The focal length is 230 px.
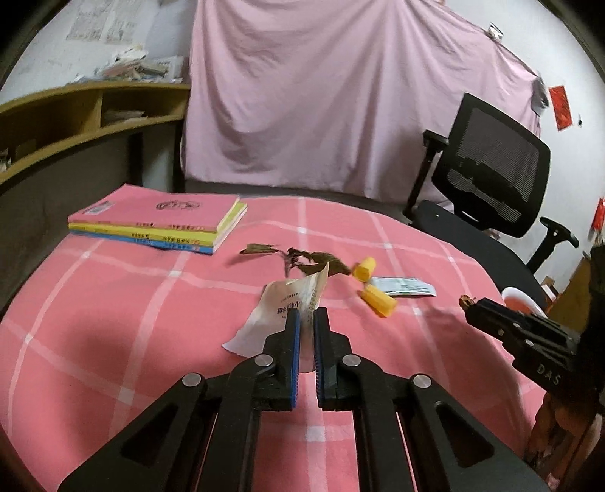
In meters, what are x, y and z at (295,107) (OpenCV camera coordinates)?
(-0.036, -0.604, 0.807)

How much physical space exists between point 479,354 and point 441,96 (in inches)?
43.10

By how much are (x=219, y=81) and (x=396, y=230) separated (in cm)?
91.7

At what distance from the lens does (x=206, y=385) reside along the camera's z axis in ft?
0.21

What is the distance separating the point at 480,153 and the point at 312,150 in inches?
27.02

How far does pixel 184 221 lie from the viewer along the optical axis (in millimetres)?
204

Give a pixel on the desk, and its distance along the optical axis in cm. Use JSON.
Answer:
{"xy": [113, 303], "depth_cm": 12.3}

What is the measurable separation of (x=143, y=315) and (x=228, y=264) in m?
0.09

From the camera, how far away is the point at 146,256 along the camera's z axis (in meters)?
0.17

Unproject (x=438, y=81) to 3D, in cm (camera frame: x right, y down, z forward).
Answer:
(60.4, -78.6, 68.8)

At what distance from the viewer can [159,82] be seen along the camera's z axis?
0.48 m

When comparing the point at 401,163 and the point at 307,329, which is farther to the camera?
the point at 401,163

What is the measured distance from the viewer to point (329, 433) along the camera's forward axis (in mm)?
99

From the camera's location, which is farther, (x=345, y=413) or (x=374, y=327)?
(x=374, y=327)

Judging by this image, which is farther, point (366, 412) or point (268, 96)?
point (268, 96)

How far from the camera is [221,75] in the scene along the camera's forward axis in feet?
2.28

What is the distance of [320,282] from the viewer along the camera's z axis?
136mm

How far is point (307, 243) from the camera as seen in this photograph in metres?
0.24
